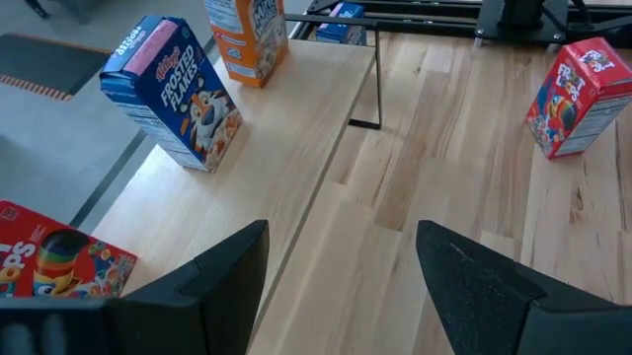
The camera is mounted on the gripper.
Input: Determine whether the shelf boxes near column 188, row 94 is within 10cm of the end-effector fingertips. Answer yes or no.
Output: No.
